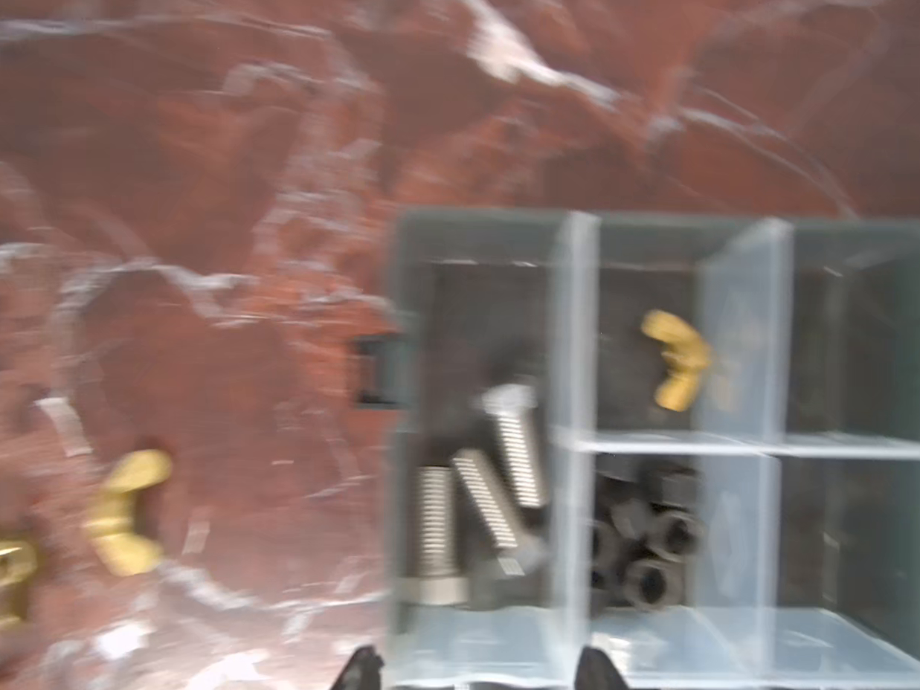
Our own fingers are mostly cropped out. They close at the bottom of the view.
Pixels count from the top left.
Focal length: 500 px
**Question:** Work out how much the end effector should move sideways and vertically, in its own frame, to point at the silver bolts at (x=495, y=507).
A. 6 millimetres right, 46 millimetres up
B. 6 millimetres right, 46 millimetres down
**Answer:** B. 6 millimetres right, 46 millimetres down

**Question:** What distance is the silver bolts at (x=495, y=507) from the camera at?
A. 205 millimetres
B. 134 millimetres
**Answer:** A. 205 millimetres

